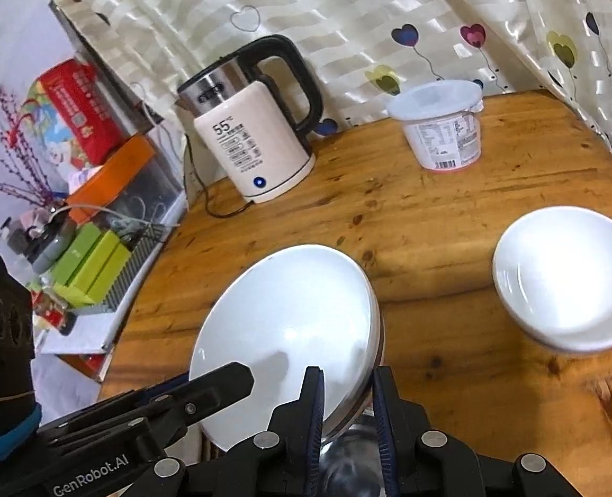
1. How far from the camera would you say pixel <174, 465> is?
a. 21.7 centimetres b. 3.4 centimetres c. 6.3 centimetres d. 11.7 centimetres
c.
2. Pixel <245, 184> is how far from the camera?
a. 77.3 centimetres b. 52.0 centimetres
b.
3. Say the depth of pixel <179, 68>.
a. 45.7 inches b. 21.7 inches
b.
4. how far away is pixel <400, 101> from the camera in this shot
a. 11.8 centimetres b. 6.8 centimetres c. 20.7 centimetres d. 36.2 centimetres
d.
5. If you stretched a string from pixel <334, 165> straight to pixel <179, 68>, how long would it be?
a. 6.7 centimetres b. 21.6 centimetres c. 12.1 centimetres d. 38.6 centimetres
d.
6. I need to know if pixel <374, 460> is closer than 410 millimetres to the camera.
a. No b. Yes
b.
